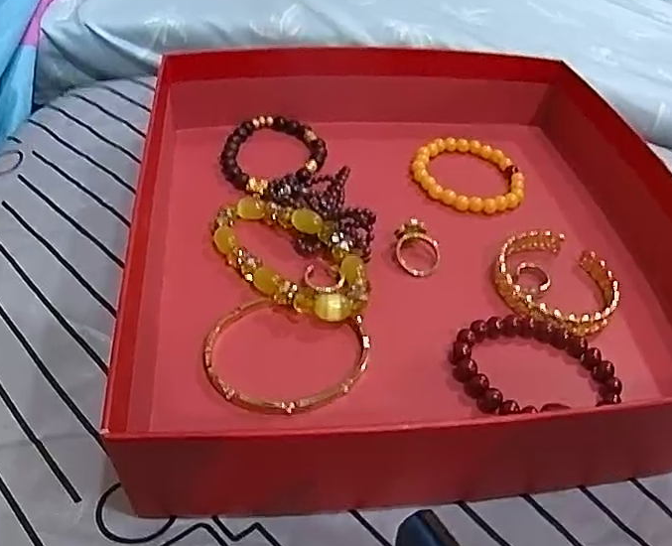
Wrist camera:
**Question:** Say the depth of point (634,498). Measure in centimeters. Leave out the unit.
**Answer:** 19.2

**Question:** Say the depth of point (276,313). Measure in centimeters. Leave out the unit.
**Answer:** 24.0

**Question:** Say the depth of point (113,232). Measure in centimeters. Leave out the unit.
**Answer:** 27.0

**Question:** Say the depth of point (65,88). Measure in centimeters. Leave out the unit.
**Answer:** 41.3

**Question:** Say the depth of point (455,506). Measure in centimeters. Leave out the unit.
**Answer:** 18.6

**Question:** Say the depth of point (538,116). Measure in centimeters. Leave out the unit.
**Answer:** 36.7

